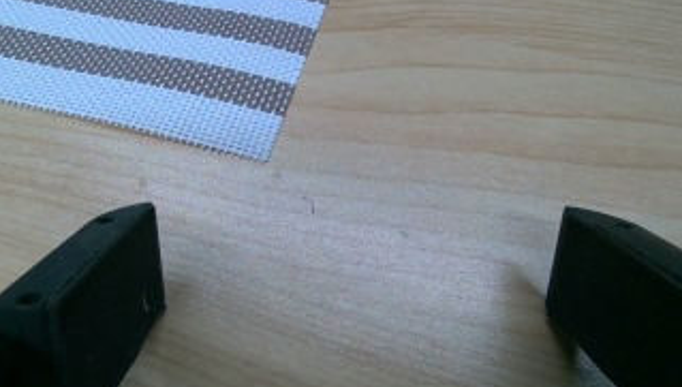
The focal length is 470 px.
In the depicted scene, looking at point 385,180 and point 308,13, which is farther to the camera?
point 308,13

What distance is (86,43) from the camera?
132mm

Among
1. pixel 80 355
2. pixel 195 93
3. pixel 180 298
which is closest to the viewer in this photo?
pixel 80 355

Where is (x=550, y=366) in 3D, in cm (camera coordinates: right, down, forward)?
(4.2, 3.5, 9.7)

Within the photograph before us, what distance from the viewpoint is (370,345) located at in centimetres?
9.6

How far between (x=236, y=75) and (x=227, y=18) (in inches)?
0.93

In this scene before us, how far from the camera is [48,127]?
0.118 m

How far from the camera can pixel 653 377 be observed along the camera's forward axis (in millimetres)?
64

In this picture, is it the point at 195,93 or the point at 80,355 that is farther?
the point at 195,93

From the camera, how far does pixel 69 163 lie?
113 millimetres

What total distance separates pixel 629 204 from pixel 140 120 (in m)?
0.125

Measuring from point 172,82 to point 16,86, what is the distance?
44 millimetres

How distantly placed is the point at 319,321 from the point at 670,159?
0.099 metres

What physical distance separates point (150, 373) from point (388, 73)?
0.096 m

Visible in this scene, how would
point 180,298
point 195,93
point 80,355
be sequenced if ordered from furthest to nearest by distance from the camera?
point 195,93, point 180,298, point 80,355

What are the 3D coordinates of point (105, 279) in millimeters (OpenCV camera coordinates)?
(-34, 12, 66)

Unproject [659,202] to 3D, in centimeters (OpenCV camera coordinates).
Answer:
(7.7, 0.2, 11.7)

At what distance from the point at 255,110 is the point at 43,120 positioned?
0.057m

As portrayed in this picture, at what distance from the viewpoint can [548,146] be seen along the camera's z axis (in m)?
0.123

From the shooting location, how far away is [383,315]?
0.326 ft

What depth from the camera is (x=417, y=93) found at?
5.10 inches

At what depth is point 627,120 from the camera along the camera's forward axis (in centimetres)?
12.9

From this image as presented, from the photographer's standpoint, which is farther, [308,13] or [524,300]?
[308,13]
